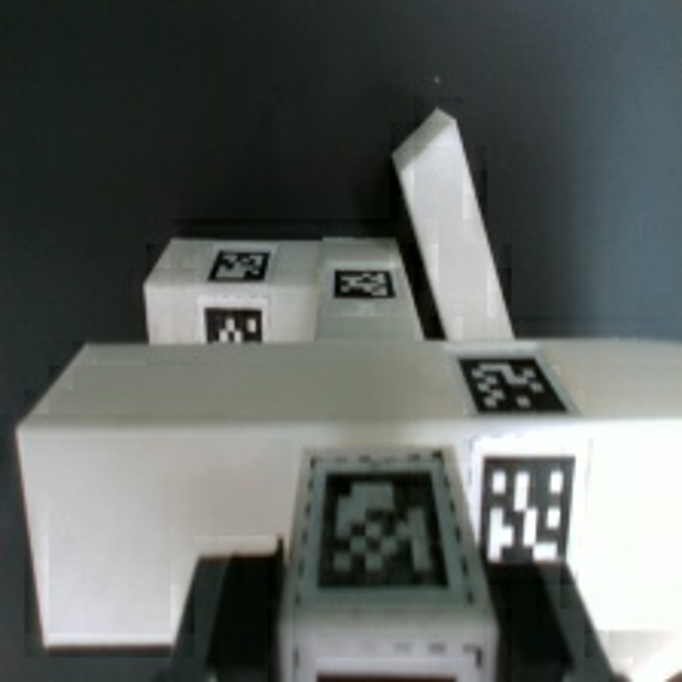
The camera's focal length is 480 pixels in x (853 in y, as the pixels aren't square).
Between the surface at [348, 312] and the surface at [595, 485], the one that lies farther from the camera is the surface at [348, 312].
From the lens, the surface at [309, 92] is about 18.7 cm away.
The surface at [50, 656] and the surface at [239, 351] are 18.4 cm apart.
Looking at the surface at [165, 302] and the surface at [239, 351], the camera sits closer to the surface at [239, 351].
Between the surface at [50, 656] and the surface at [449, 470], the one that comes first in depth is the surface at [449, 470].
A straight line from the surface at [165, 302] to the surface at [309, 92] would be 7.0 cm long.
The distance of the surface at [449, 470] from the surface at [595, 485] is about 4.0 cm.
